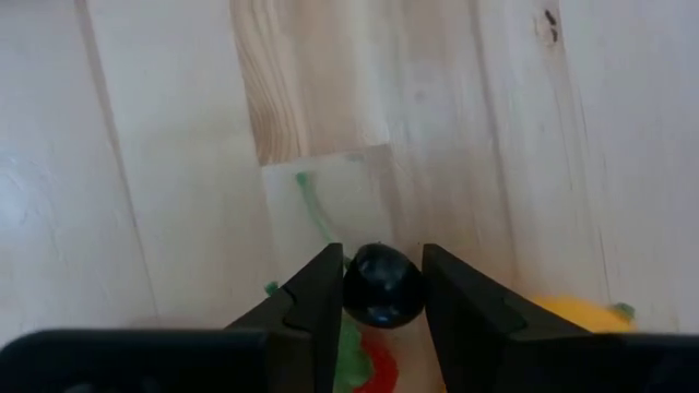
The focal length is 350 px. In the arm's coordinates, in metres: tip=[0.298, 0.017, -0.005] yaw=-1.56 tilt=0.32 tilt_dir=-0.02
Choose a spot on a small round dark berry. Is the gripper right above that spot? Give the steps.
Small round dark berry: pixel (381, 286)
Going straight down, the gripper lands at: (385, 257)
Offset right in the image ≈ -0.002 m
Offset up in the image ≈ -0.006 m
Image right, in the arm's axes = (cos(yaw), sin(yaw)) = (cos(-1.56), sin(-1.56)) = (0.011, -1.000)
Image up, in the arm's axes = (-sin(yaw), cos(yaw)) = (1.000, 0.011)
Move = offset right × image right + offset up × image up = -0.002 × (0.011, -1.000) + (-0.006) × (1.000, 0.011) = (-0.006, 0.002) m
New position = tip + move = (0.298, 0.017) + (-0.006, 0.002) = (0.292, 0.019) m
Length of the move = √((-0.006)² + 0.002²) = 0.006 m
Lined up (within 0.02 m)? 0.006 < 0.02, so yes
